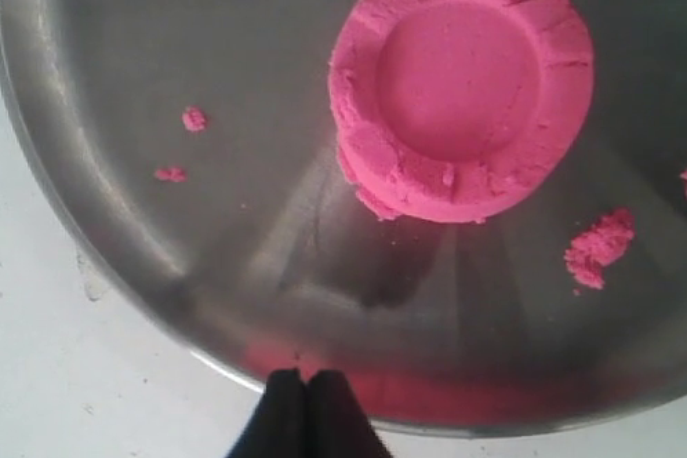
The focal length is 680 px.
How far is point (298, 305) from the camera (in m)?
0.19
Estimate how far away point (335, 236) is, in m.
0.19
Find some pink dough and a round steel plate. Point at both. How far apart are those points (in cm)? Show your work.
Pink dough: pixel (460, 84), depth ≈ 16.3 cm
Round steel plate: pixel (109, 215), depth ≈ 19.8 cm
Difference across the image ≈ 9.8 cm
Depth difference = 19.8 − 16.3 = 3.5 cm
Straight-line distance = √(difference across the image² + depth difference²) = √(9.8² + 3.5²) = 10.4 cm
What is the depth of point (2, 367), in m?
0.21
